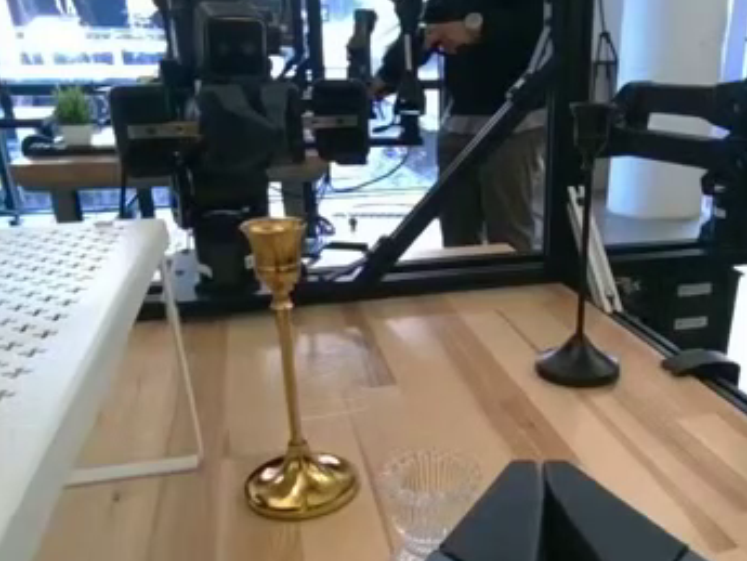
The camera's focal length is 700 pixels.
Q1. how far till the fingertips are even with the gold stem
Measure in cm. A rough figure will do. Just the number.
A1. 28

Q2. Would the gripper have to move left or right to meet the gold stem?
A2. left

